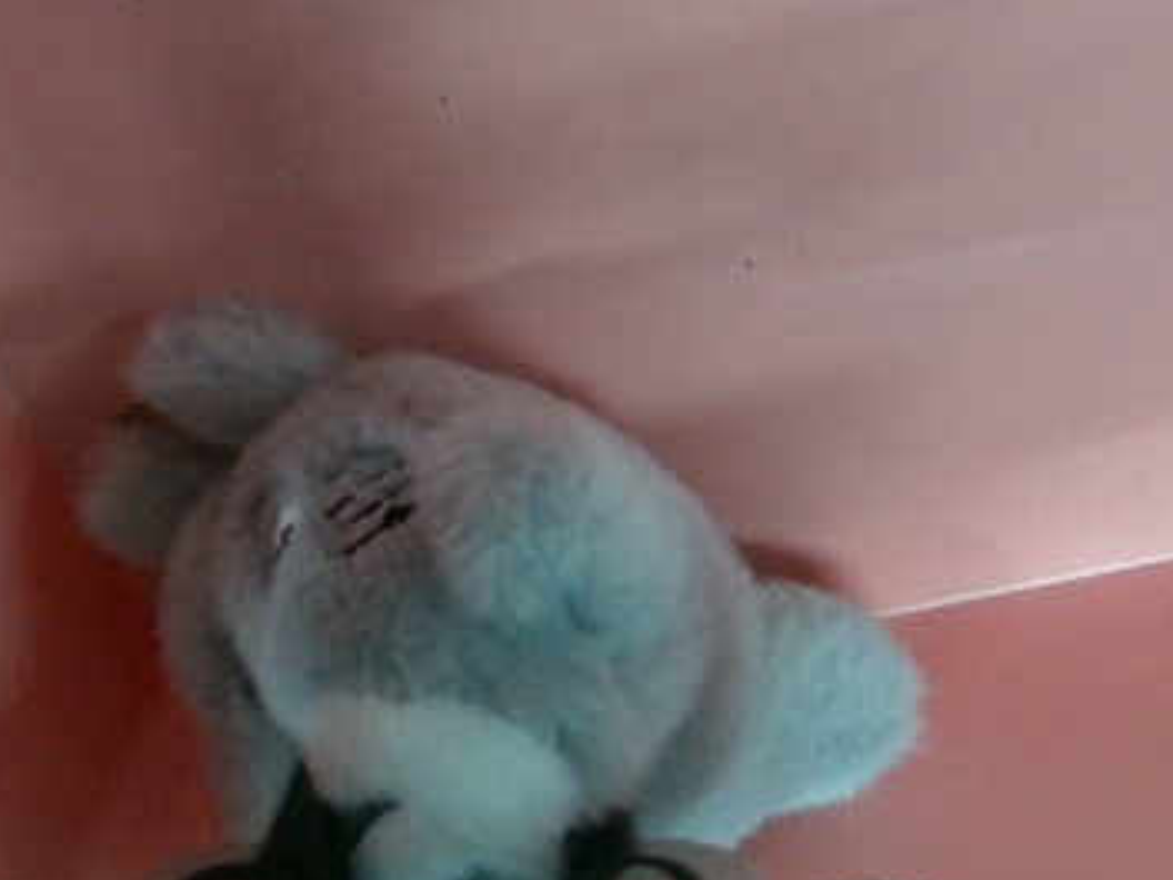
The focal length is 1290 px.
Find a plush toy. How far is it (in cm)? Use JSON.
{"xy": [444, 595], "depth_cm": 13.6}
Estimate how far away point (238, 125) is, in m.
0.156
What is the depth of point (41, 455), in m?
0.187
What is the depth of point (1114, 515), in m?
0.197
